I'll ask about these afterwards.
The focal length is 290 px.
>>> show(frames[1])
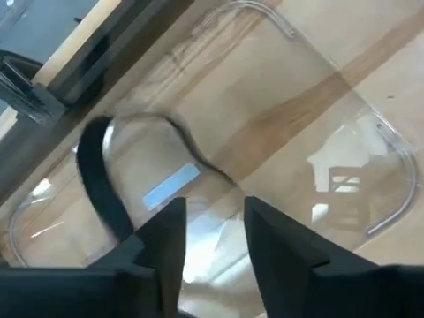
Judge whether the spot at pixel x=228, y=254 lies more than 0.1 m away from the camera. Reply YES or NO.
YES
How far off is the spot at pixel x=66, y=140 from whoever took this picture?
0.176 m
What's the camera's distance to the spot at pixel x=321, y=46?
0.149 m
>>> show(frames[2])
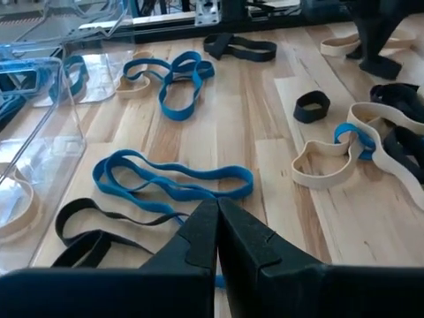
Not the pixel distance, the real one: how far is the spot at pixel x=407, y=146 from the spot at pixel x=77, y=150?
0.360 m
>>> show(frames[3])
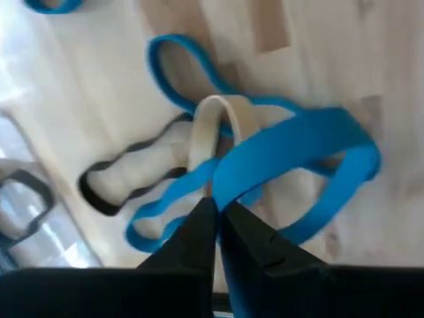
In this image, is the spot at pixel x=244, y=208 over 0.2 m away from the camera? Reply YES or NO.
NO
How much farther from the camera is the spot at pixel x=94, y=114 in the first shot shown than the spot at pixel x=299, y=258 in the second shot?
0.109 m
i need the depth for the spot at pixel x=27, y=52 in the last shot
0.216 m
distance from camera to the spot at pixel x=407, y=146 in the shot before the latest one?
0.278 m
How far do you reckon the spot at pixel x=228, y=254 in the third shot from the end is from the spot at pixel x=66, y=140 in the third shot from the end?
0.122 m
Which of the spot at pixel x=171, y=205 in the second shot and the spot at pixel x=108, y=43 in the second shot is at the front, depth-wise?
The spot at pixel x=171, y=205 in the second shot
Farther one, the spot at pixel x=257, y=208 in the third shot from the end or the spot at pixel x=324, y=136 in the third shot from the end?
The spot at pixel x=324, y=136 in the third shot from the end
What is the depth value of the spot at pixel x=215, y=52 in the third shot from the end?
0.158 m
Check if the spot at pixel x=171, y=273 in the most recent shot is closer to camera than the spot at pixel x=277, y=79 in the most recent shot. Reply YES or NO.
YES
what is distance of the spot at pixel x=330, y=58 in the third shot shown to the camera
0.168 m
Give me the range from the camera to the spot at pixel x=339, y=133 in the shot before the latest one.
0.301 m
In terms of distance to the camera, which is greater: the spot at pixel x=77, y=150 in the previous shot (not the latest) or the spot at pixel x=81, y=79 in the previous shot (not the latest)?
The spot at pixel x=81, y=79 in the previous shot (not the latest)
